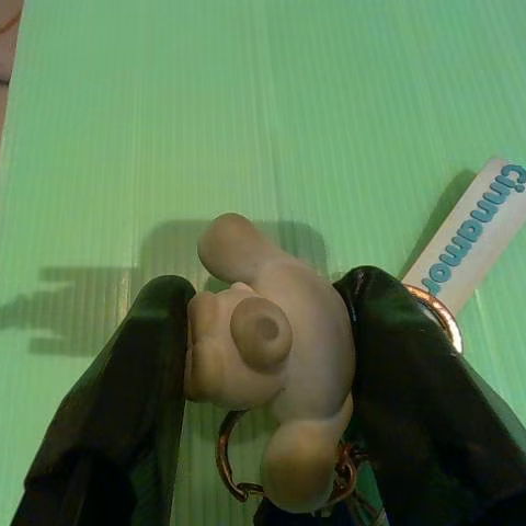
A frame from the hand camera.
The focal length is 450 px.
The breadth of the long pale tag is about 1.6cm.
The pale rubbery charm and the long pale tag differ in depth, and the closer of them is the pale rubbery charm.
